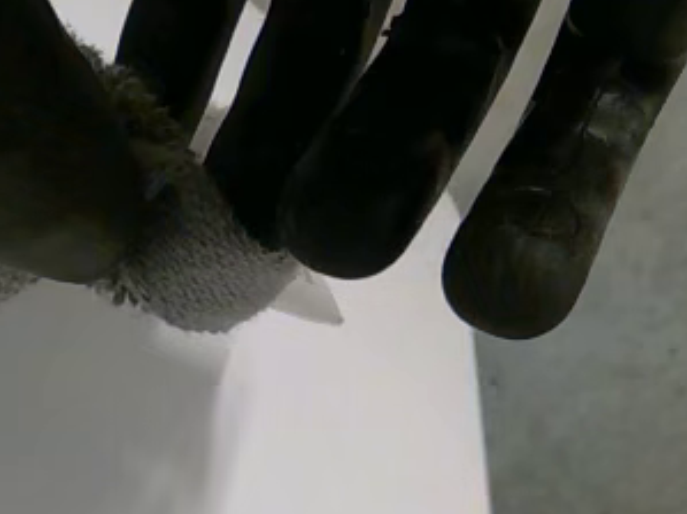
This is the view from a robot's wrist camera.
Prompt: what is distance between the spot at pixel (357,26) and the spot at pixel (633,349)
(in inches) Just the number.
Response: 24.2

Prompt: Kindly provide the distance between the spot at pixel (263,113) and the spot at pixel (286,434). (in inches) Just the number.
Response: 6.5

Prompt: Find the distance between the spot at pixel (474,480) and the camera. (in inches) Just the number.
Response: 14.8

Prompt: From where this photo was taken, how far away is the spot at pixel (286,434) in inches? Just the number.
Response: 11.2

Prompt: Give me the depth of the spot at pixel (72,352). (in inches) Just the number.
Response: 8.9

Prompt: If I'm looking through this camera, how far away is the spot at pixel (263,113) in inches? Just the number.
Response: 5.6

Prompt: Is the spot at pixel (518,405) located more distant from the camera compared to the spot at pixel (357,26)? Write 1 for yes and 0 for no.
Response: 1

